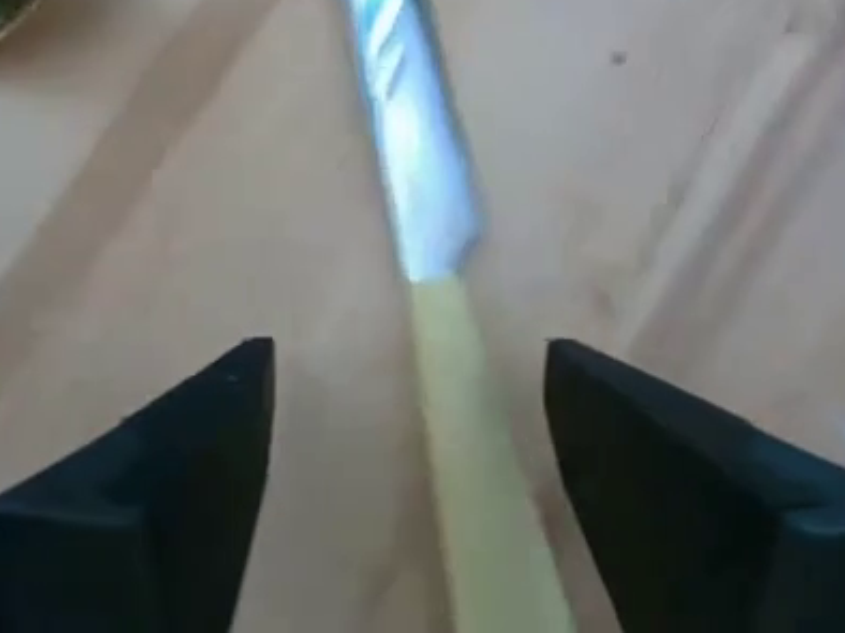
[request] What's the lateral misalignment of the cream-handled knife at (x=421, y=269) relative to the jaws?
[reply] That's 0.3in right.
[request] remaining gripper advance to the cream-handled knife at (x=421, y=269)?
[reply] 1.0in along the approach axis.
